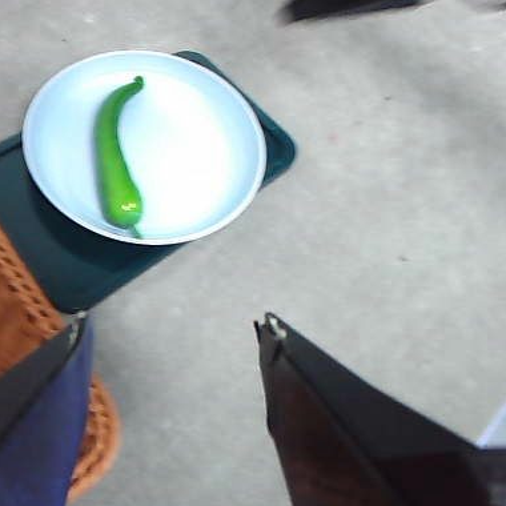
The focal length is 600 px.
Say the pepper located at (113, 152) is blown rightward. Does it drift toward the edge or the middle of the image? The middle.
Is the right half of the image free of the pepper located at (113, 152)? Yes.
